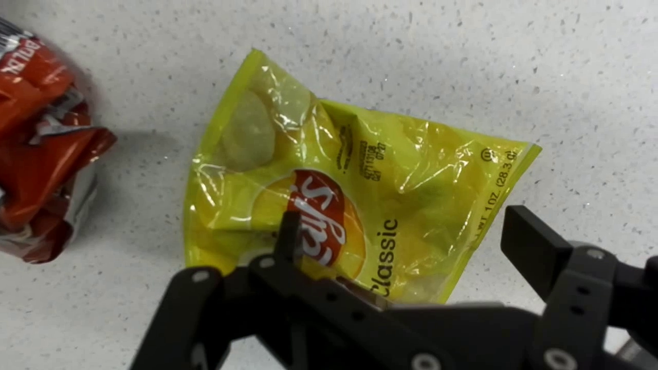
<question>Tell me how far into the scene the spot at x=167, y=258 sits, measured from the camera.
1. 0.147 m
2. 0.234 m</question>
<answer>2.</answer>
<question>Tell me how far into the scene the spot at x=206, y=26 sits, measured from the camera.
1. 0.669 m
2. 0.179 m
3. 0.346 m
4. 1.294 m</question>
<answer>2.</answer>
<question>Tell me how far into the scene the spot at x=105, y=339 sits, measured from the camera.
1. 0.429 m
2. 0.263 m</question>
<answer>2.</answer>
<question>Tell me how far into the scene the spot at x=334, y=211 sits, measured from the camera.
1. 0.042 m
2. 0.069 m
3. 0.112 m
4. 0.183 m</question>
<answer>4.</answer>
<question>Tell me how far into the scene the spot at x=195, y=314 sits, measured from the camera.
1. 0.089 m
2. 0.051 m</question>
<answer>1.</answer>
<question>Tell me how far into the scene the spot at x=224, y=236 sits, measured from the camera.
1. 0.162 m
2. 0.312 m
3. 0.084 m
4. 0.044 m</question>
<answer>1.</answer>
